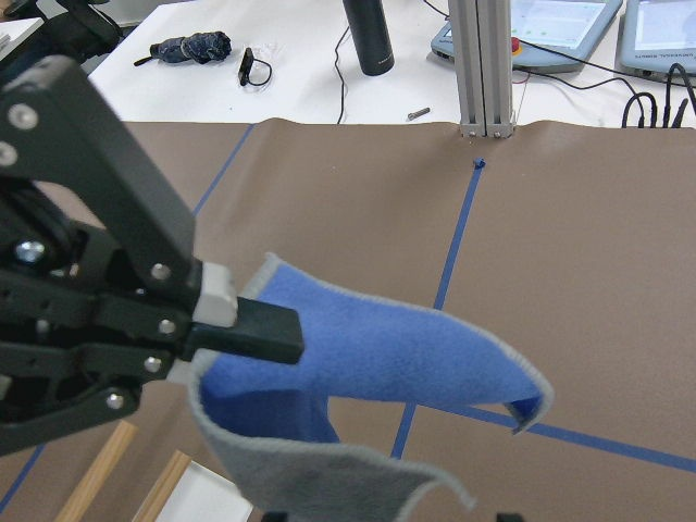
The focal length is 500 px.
Can you estimate how far the surface at [419, 29] is from the surface at [181, 111]? Reply in plain English.
It comes to 0.568 meters.

Please compute the straight-line distance between the surface at [183, 367] and the surface at [234, 36]. Reply in plain English.
Roughly 1.331 meters.

Between the surface at [548, 472] and the surface at [173, 196], what's the distance? Reply in plain English.
0.393 meters or so.

